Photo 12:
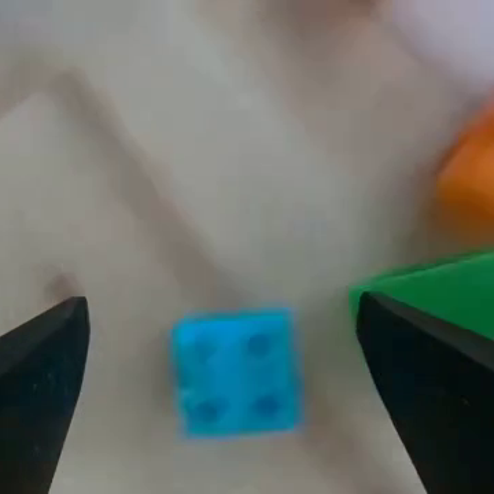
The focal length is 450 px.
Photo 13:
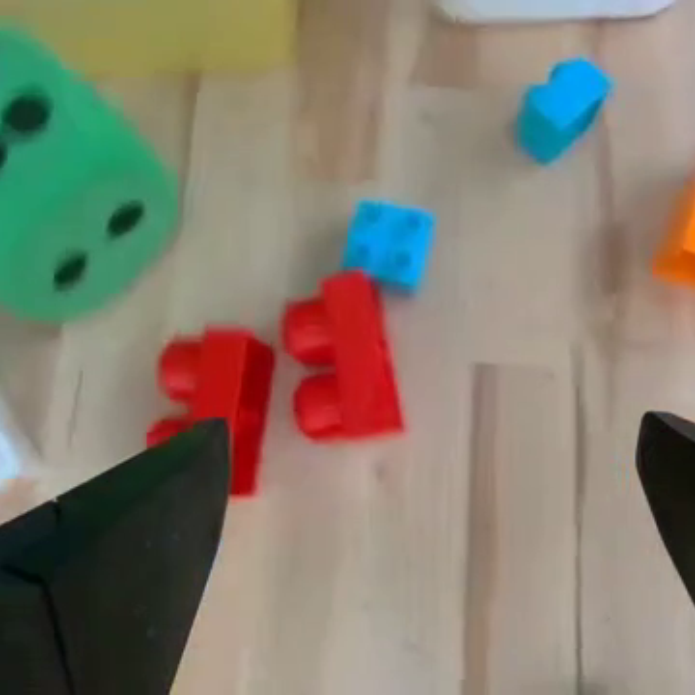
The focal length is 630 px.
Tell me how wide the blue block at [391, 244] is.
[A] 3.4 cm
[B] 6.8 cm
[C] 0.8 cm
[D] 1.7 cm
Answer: [A] 3.4 cm
